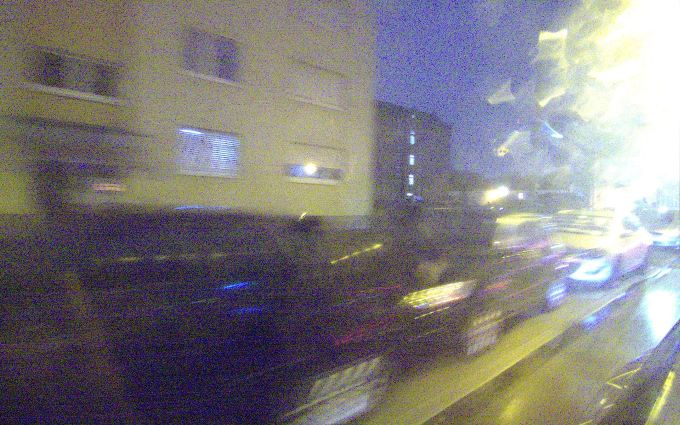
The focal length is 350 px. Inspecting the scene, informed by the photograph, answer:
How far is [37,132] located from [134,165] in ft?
7.35

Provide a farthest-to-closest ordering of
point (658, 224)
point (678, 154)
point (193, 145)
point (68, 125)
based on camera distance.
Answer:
1. point (678, 154)
2. point (658, 224)
3. point (193, 145)
4. point (68, 125)

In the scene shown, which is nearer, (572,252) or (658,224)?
(572,252)

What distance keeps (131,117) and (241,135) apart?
302 centimetres

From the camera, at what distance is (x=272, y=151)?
38.6 feet

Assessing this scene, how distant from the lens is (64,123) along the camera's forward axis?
8669 millimetres

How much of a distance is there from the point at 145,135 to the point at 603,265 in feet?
36.0

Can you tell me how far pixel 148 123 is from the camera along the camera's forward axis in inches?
376

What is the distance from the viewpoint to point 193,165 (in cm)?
1039

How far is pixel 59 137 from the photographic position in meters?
7.55

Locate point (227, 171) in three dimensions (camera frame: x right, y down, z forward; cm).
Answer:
(-339, -112, 1102)

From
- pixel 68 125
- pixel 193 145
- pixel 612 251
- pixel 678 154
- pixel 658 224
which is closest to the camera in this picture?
pixel 612 251

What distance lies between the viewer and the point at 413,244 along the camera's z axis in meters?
4.31

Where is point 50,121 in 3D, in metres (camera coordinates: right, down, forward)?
(-6.94, -2.03, 8.55)

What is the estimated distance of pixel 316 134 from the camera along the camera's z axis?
42.0 ft

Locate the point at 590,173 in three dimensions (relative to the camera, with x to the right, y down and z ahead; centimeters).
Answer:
(2204, -292, 3043)

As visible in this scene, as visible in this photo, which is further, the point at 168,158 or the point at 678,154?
the point at 678,154

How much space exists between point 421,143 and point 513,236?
221ft

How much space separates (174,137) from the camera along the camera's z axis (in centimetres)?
995

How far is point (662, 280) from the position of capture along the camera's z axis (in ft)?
24.9

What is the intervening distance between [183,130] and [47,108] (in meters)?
3.09

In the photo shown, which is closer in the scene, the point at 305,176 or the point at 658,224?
the point at 305,176

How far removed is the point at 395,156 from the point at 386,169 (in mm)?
3367
